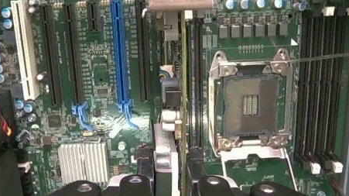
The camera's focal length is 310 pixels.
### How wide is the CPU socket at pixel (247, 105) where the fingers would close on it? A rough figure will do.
I'd estimate 8 centimetres.

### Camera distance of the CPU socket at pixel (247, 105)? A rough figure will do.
It's 28 centimetres away.

